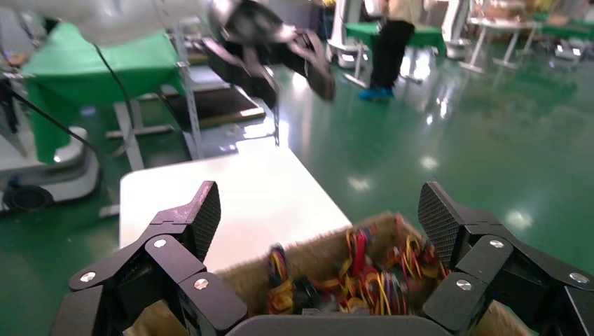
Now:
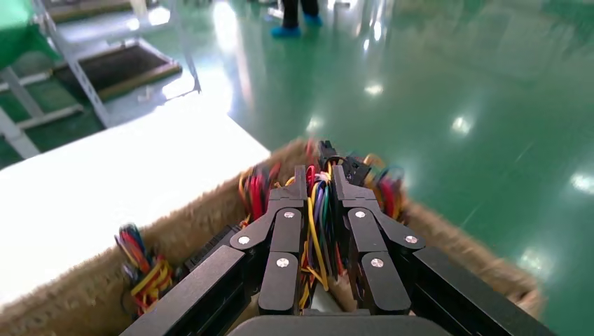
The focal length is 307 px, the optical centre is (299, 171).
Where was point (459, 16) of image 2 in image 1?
[530, 110]
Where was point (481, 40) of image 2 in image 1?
[551, 137]
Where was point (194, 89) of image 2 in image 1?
[272, 134]
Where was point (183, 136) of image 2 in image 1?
[271, 178]
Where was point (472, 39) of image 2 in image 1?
[541, 134]
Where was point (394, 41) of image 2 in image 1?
[458, 121]
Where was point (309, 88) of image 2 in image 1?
[371, 151]
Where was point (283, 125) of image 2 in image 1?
[341, 180]
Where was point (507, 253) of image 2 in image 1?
out of view
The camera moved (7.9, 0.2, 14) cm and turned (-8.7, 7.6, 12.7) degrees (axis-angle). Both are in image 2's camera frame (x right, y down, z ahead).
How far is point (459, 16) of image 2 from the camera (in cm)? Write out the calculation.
In image 1: (530, 110)
Lens distortion: small
Without the rotation = (530, 110) rotated by (8.7, -7.6, -12.7) degrees = (459, 23)
Shift in y = 23 - 16 = 7 px, too small to triangulate
Estimated depth ~ 290.8 cm
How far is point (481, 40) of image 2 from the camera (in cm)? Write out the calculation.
In image 1: (551, 137)
Lens distortion: small
Without the rotation = (551, 137) rotated by (8.7, -7.6, -12.7) degrees = (480, 46)
Shift in y = 46 - 40 = 6 px, too small to triangulate
Estimated depth ~ 252.2 cm
